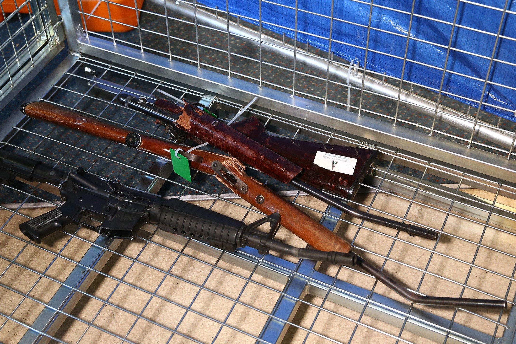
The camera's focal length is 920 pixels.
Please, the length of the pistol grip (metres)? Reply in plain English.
0.12 metres end to end.
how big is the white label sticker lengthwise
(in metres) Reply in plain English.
0.08 metres.
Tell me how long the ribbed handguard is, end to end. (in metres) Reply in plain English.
Probably 0.17 metres.
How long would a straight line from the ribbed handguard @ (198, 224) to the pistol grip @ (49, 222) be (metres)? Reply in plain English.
Roughly 0.30 metres.
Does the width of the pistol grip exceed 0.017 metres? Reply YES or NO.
YES.
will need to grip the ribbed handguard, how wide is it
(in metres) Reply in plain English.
My estimate is 0.06 metres.
